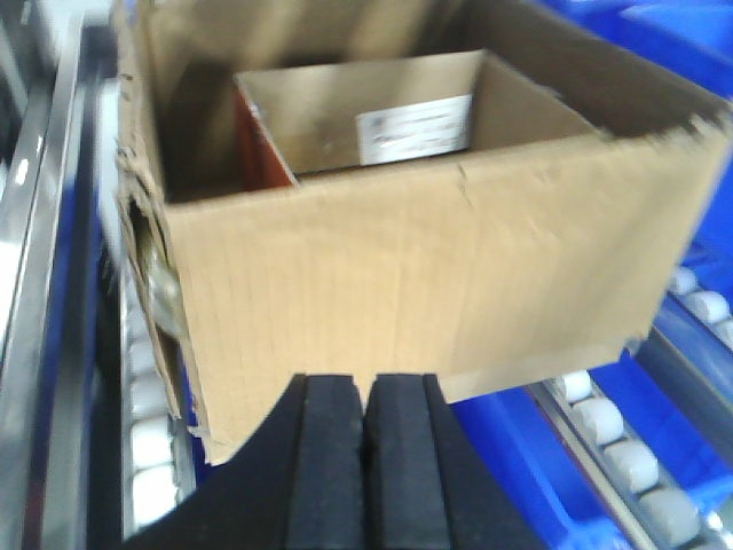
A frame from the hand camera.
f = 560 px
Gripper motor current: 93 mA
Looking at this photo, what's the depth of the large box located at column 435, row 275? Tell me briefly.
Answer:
Maybe 11.7 inches.
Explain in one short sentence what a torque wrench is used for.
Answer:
A torque wrench is used to tighten bolts or nuts to a set torque.
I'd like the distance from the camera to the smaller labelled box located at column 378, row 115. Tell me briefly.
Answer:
Maybe 18.4 inches.
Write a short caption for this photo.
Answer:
Gripper facing a cardboard box on roller tracks
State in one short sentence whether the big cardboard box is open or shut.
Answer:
The big cardboard box is open at the top.
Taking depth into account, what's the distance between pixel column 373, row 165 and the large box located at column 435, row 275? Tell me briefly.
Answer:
The distance is about 9.0 inches.
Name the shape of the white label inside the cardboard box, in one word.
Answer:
Rectangular
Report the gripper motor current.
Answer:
93 mA
